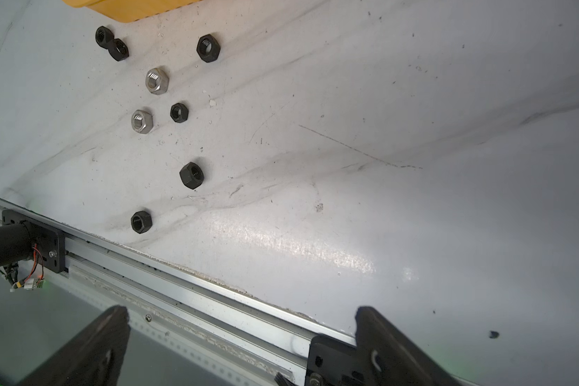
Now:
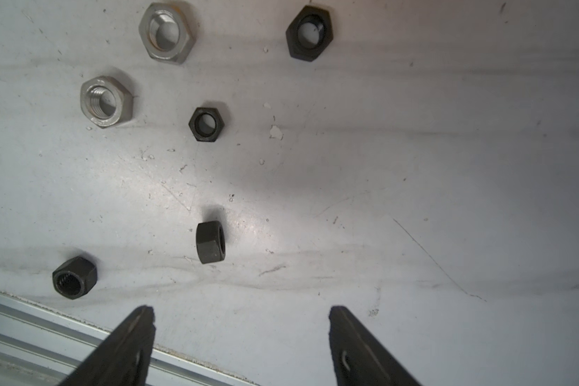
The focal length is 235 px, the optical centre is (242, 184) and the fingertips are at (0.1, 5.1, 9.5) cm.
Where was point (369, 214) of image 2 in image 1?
[281, 128]
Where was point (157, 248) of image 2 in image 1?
[174, 195]
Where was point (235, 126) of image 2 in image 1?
[193, 108]
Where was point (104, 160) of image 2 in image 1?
[146, 152]
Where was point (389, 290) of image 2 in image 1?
[323, 183]
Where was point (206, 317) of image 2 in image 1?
[208, 238]
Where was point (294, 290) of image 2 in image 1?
[254, 203]
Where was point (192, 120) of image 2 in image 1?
[171, 113]
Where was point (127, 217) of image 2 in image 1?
[159, 180]
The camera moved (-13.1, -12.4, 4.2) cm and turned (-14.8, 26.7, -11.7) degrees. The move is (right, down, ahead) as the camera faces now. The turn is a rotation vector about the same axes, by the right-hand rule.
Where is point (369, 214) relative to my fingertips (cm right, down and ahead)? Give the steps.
Same point in image 1: (281, 128)
Lens distortion: small
With the camera's turn undone = (281, 128) rotated by (14.8, -26.7, 11.7) degrees = (187, 54)
Shift in x = 187 - 369 = -182 px
Pixels from centre = 187 - 242 = -55 px
Depth = (focal length × move right - pixels from centre × move ahead) / shift = (235 × (-13.1) - (-55) × 4.2) / (-182) = (-3078.5 - (-231)) / (-182) = -2847.5 / (-182) = 15.6 cm
Right of the camera ≈ 8.4 cm
Down from the camera ≈ 1.8 cm
From the fingertips = (right, down, depth) - fingertips = (8.4, 1.8, 15.6) - (0.1, 5.1, 9.5) = (8.3, -3.3, 6.1) cm
Between the fingers? no
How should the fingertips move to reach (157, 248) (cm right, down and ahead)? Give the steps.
Same point in image 1: (174, 195)
Lens distortion: small
With the camera's turn undone = (174, 195) rotated by (14.8, -26.7, 11.7) degrees = (25, 93)
Shift in y = 93 - 248 = -155 px
Pixels from centre = 93 - 184 = -91 px
Depth = (focal length × move down - pixels from centre × move ahead) / shift = (235 × (-12.4) - (-91) × 4.2) / (-155) = (-2914 - (-382.2)) / (-155) = -2531.8 / (-155) = 16.3 cm
Right of the camera ≈ -5.9 cm
Down from the camera ≈ 4.1 cm
From the fingertips = (right, down, depth) - fingertips = (-5.9, 4.1, 16.3) - (0.1, 5.1, 9.5) = (-6.0, -1.0, 6.8) cm
Between the fingers? no
